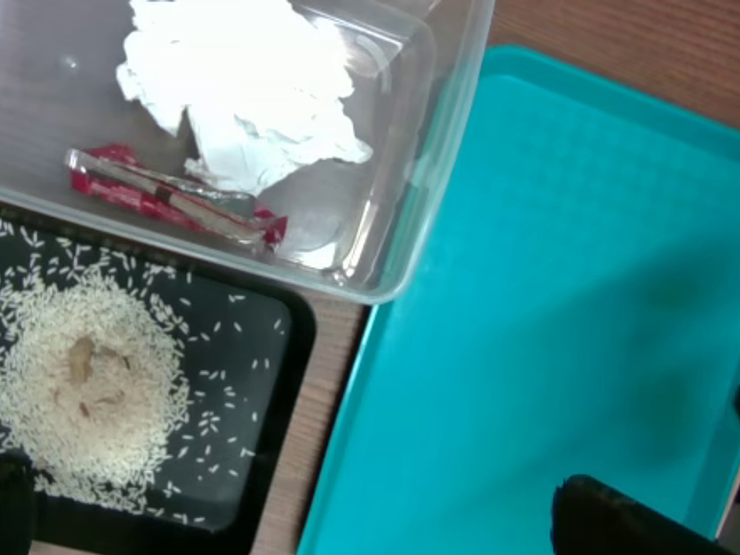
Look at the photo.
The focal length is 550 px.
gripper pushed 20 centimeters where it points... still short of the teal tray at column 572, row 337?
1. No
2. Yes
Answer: 2.
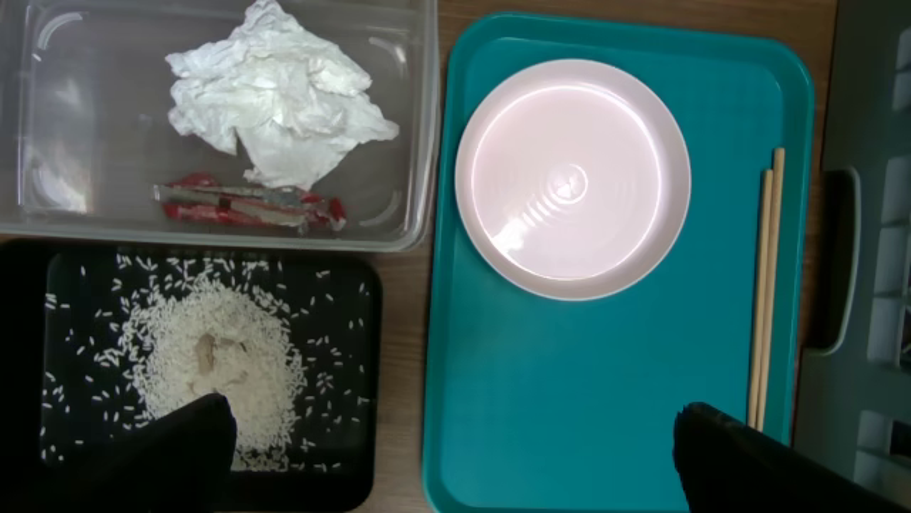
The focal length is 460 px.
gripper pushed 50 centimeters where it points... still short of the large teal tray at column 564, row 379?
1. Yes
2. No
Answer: 2.
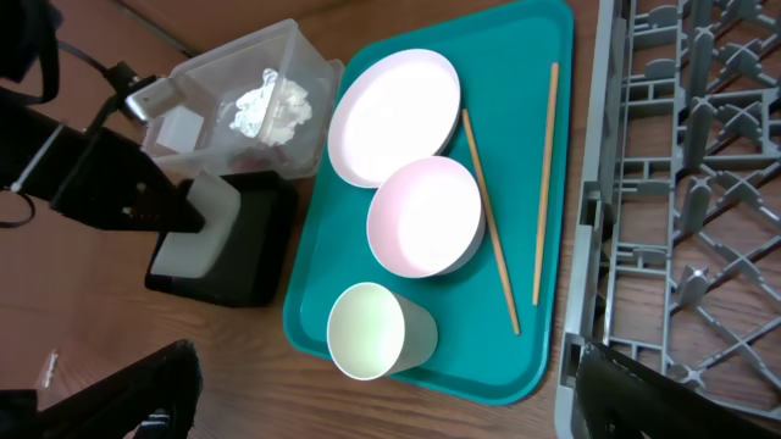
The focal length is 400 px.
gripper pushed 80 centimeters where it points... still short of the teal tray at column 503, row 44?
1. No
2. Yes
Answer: 1.
